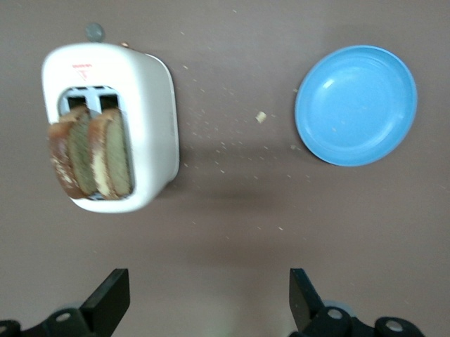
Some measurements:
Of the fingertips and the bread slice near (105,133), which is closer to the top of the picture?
The bread slice near (105,133)
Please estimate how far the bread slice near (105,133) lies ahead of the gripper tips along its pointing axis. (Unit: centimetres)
14 cm
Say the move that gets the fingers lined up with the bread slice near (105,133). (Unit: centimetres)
Left: 12 cm, up: 9 cm
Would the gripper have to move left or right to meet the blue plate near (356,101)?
Right
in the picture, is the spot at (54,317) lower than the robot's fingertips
Yes
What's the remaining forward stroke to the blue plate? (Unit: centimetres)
32 cm
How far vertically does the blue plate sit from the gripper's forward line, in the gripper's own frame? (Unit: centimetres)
Up: 16 cm
